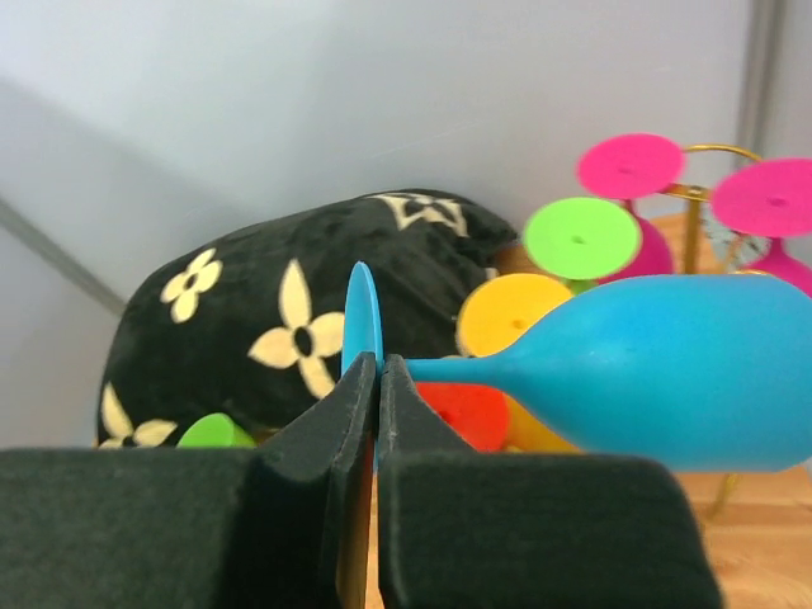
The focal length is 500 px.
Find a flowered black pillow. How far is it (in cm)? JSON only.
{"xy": [232, 330], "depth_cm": 63.0}
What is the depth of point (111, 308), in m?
1.076
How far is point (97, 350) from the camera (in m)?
1.032
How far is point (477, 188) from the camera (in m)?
0.786
